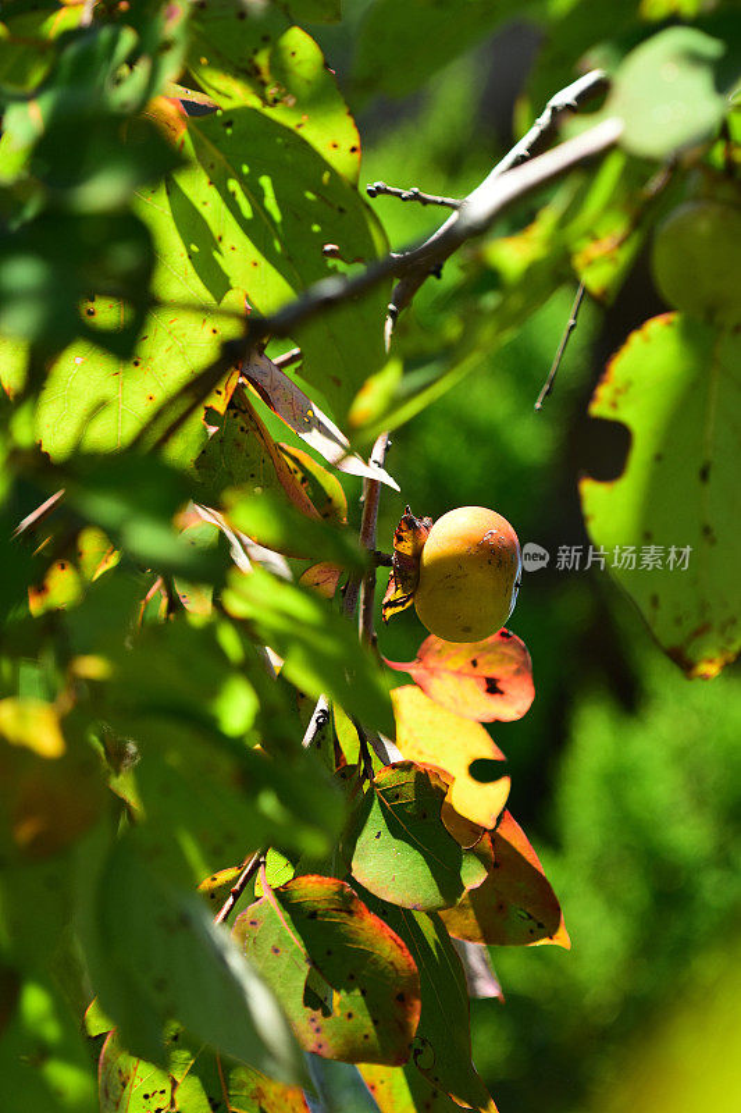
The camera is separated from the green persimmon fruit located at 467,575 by 60 cm.
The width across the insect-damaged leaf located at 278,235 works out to 6 cm.
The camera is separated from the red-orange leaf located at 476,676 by 60 cm.
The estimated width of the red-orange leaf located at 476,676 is 3 cm.
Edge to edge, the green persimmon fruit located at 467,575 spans 4 cm.
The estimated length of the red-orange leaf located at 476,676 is 6 cm.
